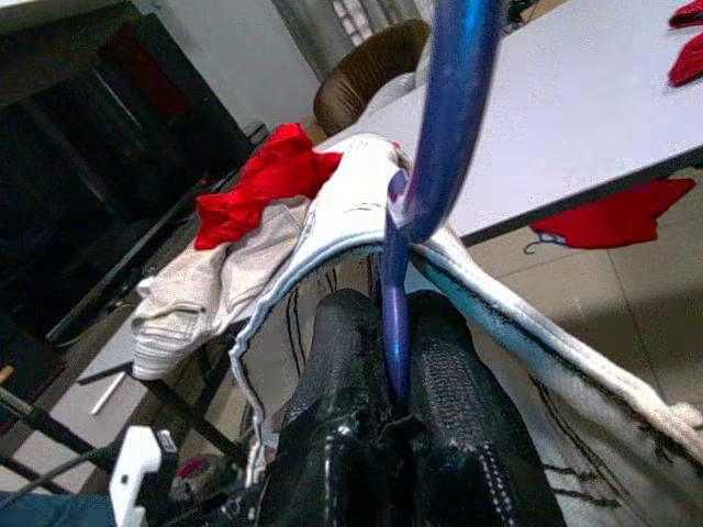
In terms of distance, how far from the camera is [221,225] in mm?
694

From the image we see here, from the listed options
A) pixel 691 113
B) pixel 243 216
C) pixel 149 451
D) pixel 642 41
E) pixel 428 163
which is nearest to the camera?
pixel 428 163

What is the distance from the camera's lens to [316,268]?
108 mm

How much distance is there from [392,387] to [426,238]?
0.024 m

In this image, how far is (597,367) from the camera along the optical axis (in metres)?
0.070

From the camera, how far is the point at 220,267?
2.240 ft

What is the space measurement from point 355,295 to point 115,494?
28.1cm

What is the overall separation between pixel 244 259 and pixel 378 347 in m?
0.613

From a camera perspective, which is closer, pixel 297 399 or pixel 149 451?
pixel 297 399

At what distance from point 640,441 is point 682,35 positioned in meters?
0.599

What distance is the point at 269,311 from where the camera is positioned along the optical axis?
0.405ft

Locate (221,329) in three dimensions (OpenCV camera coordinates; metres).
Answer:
(-0.181, 0.097, 0.618)

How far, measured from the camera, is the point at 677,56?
456 mm

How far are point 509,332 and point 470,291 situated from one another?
0.010 m

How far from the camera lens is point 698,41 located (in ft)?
1.393

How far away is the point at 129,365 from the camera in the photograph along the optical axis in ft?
2.375

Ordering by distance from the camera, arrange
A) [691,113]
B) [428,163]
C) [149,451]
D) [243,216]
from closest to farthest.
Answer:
[428,163] → [149,451] → [691,113] → [243,216]

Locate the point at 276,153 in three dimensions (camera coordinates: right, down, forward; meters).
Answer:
(-0.117, -0.168, 0.690)

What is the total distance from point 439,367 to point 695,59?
1.669 ft

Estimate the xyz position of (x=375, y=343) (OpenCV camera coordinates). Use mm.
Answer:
(4, 14, 76)

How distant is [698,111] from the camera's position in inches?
14.64

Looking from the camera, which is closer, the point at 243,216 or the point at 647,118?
the point at 647,118
